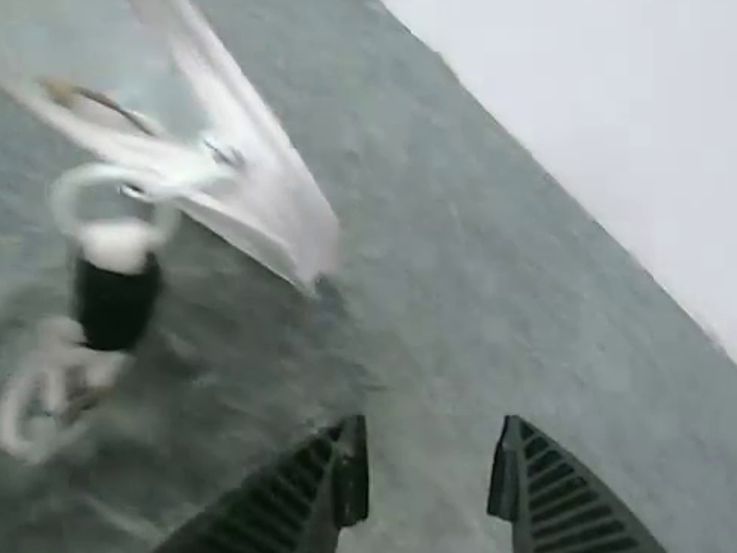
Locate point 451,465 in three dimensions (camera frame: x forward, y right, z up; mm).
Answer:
(333, 41, -94)

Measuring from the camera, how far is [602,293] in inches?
18.70

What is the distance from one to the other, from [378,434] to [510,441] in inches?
8.52

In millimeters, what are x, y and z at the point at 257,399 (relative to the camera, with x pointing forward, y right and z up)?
(313, -50, -56)

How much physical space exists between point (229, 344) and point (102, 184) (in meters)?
0.103

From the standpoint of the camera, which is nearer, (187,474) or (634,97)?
(187,474)

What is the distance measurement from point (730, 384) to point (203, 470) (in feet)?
1.254

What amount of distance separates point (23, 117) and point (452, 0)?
0.354 metres

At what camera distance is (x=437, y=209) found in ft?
1.465

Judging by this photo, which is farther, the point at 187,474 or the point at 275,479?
the point at 187,474

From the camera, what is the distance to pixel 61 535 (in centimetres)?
25.2

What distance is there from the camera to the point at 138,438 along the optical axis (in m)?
0.283

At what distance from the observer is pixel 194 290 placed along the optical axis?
0.333 m

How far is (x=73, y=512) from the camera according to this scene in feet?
0.847

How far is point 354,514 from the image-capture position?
122 millimetres

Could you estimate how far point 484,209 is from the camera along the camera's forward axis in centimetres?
46.8

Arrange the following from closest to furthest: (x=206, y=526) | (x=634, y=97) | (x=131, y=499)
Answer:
1. (x=206, y=526)
2. (x=131, y=499)
3. (x=634, y=97)

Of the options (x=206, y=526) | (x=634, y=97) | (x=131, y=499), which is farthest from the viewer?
(x=634, y=97)

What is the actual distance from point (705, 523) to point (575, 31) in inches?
14.00

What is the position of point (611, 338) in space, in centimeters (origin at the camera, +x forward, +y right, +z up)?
(45.0, 16.4, -4.2)

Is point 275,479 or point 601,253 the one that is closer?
point 275,479

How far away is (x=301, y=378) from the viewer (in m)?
0.329
